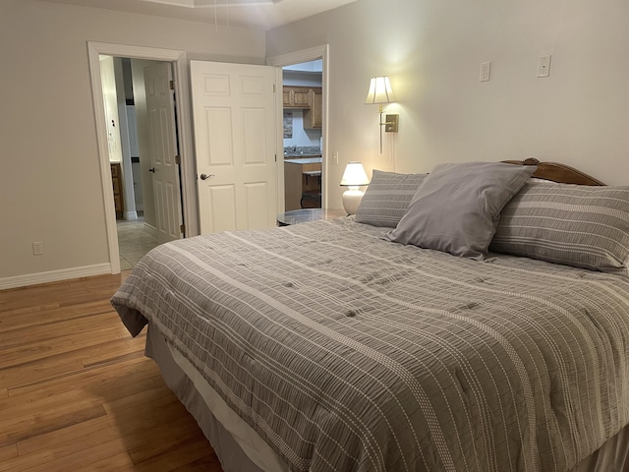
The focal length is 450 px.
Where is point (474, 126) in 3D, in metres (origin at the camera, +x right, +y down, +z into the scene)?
(1.03, -0.71, 2.90)

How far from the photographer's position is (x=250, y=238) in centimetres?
245

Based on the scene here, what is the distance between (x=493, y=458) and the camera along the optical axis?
1156mm

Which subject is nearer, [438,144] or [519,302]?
[519,302]

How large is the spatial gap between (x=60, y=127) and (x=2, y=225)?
3.23ft

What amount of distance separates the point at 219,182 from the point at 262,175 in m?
0.50

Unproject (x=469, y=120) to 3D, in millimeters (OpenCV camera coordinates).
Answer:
(1007, -751, 2918)

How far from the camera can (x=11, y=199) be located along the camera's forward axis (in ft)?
12.7

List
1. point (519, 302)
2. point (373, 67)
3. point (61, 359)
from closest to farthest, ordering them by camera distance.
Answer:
point (519, 302), point (61, 359), point (373, 67)

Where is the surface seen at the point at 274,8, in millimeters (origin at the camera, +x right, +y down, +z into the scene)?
(-350, -2002, 3945)

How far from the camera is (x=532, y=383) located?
126cm

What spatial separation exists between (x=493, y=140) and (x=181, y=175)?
125 inches

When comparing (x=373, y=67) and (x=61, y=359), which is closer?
(x=61, y=359)

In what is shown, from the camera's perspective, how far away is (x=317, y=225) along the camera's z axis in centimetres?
283

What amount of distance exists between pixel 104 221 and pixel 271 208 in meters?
1.72

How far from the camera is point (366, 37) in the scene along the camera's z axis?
359 cm

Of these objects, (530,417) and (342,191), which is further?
(342,191)

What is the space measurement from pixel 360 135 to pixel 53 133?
2.70 m

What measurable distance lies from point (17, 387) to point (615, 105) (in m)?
3.46

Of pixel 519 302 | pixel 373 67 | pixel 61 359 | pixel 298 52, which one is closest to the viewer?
pixel 519 302

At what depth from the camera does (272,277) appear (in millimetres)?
1777

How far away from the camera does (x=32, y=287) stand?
400 cm

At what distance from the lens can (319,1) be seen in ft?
12.1
